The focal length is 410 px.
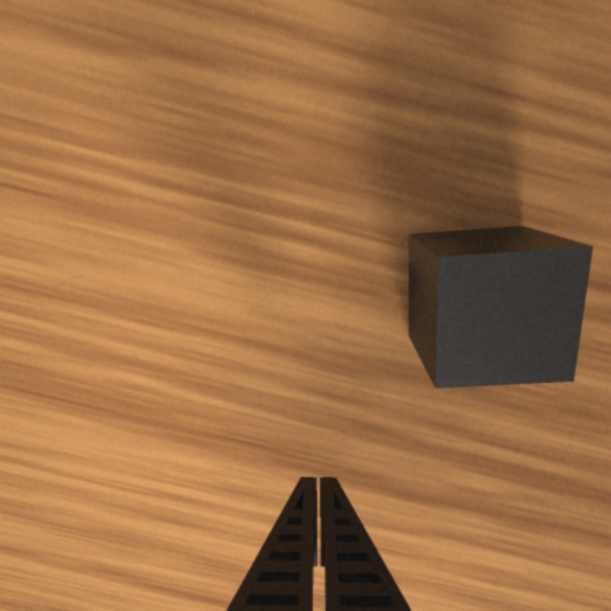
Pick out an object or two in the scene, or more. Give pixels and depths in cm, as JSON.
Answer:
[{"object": "cube", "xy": [496, 306], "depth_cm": 9.0}]

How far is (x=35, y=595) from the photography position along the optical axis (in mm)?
170

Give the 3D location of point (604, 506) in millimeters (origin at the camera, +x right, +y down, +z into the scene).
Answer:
(105, 71, 145)

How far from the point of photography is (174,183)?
0.115 meters

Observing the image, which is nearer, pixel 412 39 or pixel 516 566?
pixel 412 39

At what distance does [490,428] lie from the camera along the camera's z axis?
0.448ft

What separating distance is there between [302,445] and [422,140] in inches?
4.04

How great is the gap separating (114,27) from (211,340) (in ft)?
0.286

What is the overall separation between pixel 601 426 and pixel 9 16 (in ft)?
0.680

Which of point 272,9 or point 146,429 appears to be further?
point 146,429

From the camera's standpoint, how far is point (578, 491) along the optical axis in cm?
14.3

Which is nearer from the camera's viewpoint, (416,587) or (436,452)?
(436,452)

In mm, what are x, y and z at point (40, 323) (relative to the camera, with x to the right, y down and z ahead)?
(-84, 6, 131)

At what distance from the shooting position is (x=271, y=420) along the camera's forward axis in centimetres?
13.9

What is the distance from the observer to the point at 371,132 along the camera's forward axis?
0.359ft

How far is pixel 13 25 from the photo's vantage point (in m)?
0.104

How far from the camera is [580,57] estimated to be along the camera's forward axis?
102 mm

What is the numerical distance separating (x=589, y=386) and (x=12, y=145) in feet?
0.608
